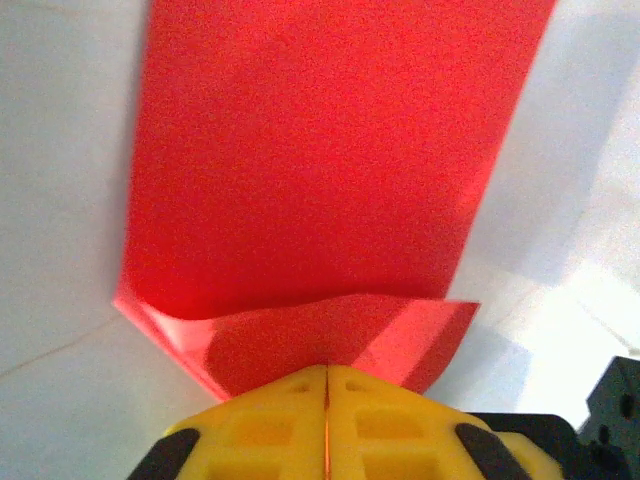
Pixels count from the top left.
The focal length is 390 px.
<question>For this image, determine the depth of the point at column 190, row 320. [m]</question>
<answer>approximately 0.068 m</answer>
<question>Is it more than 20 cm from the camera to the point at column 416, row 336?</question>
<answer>no</answer>
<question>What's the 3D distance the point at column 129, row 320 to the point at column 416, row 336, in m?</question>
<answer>approximately 0.082 m</answer>
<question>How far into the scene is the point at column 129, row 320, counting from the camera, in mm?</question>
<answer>approximately 63 mm</answer>
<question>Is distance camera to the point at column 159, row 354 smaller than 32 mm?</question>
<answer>no</answer>
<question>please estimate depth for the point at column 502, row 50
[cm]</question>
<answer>approximately 10.4 cm</answer>
